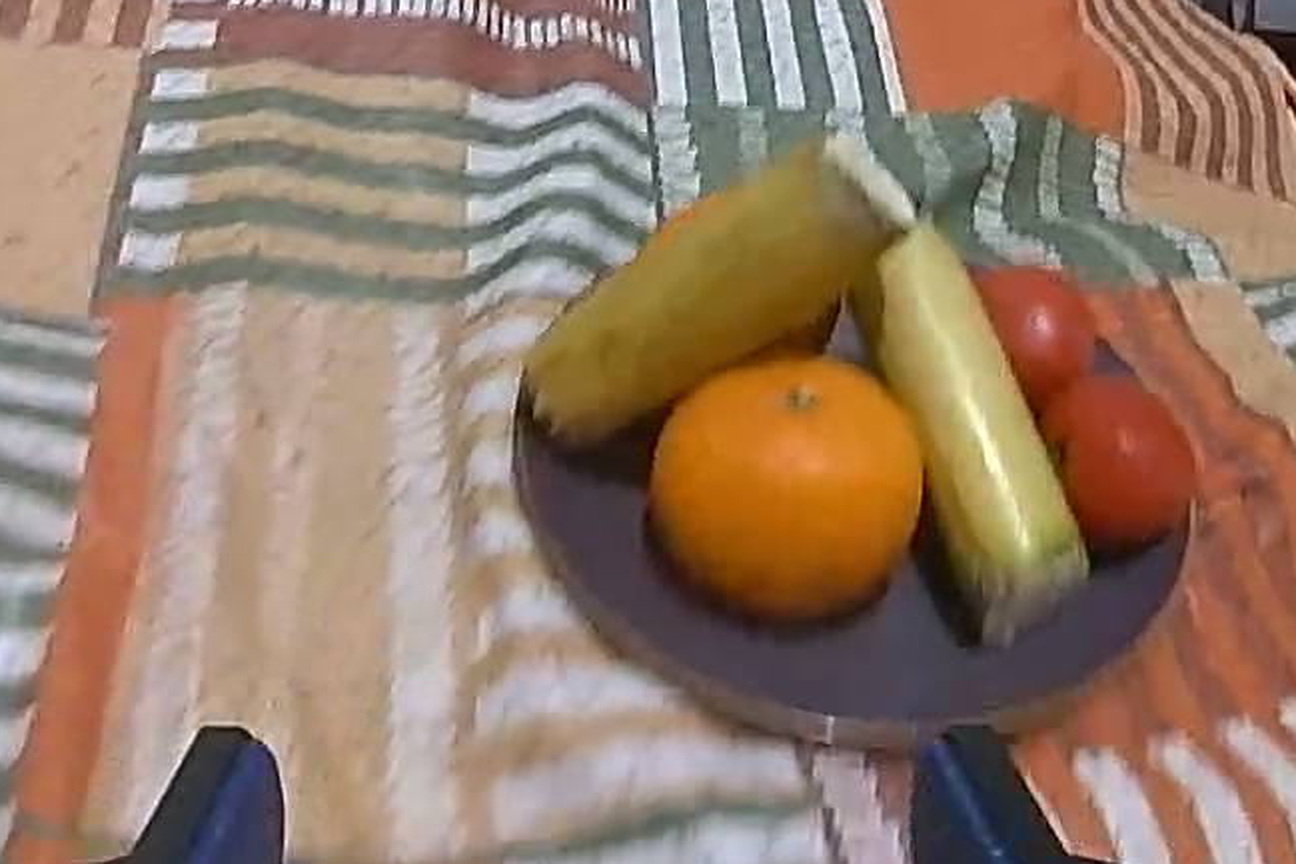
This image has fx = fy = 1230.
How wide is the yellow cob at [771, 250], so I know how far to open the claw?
1.5 inches.
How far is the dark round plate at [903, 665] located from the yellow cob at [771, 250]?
4.3 inches.
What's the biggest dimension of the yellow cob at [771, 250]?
4.2 inches.
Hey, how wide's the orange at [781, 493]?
2.6 inches.
